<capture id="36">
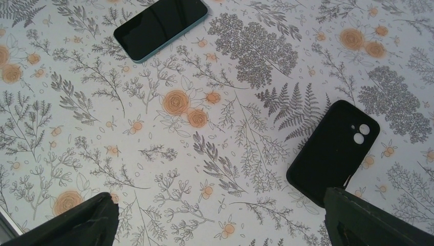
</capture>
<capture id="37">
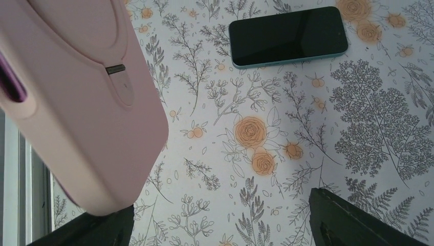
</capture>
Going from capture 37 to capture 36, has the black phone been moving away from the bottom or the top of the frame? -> the top
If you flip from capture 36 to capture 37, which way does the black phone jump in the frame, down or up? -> up
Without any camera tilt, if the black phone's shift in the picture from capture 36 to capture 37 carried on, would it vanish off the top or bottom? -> top
